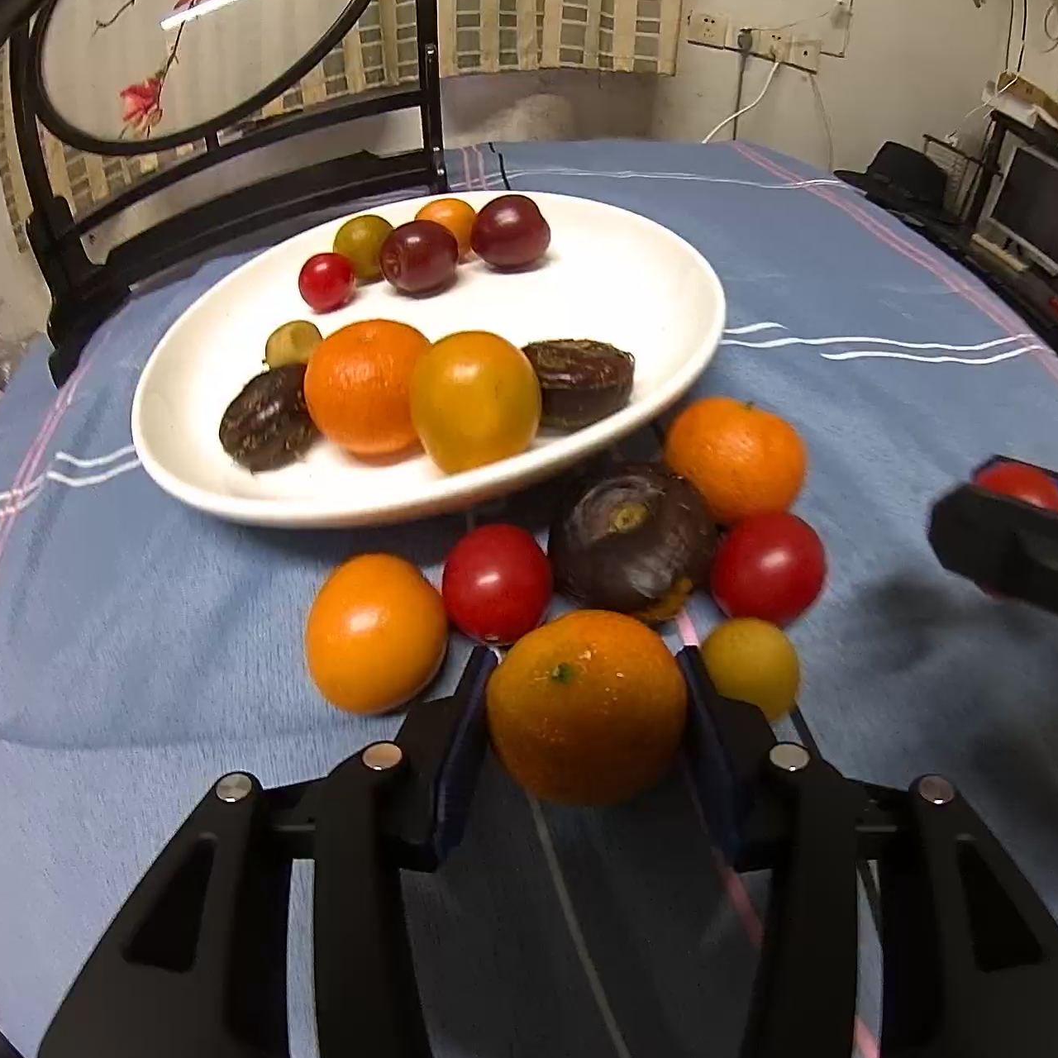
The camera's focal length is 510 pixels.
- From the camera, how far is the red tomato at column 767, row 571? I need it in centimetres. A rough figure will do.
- 12 centimetres.
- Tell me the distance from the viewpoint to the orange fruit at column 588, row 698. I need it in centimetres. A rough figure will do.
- 9 centimetres.
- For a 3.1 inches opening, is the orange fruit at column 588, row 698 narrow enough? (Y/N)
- Y.
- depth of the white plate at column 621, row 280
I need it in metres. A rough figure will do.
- 0.23 metres.
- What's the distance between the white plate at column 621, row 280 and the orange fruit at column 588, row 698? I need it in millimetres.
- 209 millimetres.
